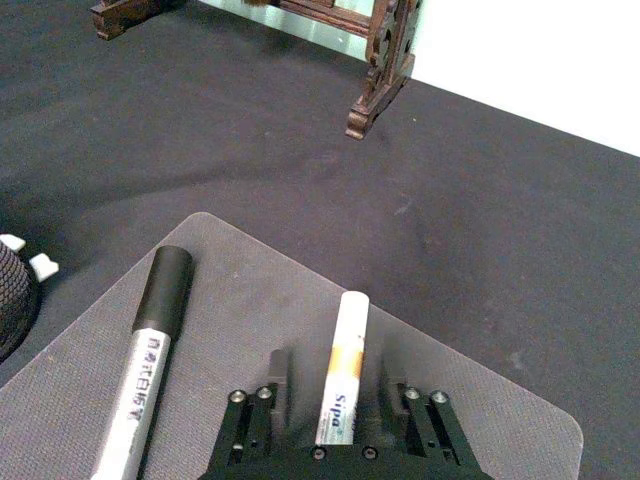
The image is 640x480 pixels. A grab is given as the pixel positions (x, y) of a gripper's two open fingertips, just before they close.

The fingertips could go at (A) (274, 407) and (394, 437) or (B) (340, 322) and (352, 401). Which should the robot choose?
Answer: A

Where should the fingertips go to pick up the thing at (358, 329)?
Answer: [[306, 351], [386, 368]]

